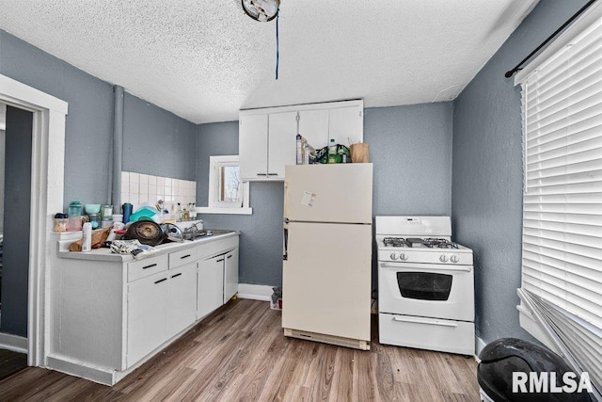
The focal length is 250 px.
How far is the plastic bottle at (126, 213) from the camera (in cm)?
230.5
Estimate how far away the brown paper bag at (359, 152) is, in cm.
238.9
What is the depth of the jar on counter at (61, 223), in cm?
182.3
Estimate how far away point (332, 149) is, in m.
2.404
